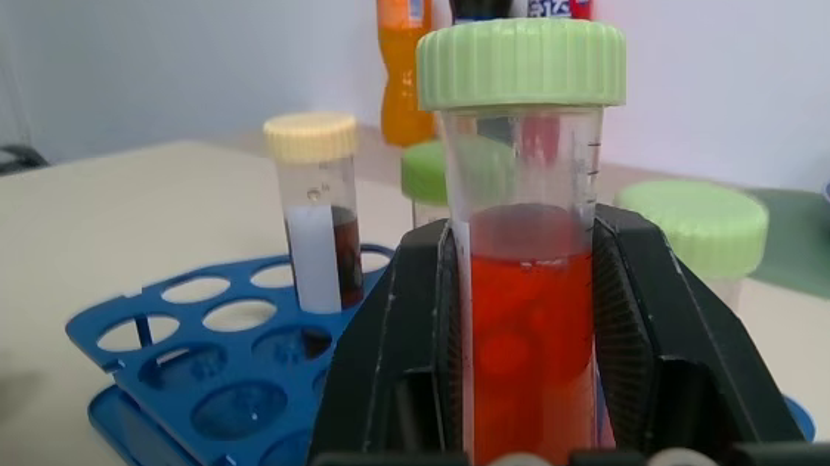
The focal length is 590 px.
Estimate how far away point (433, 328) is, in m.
0.069
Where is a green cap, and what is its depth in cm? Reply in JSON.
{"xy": [539, 59], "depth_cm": 7.6}
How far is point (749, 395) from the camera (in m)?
0.064
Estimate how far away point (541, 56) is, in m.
0.076
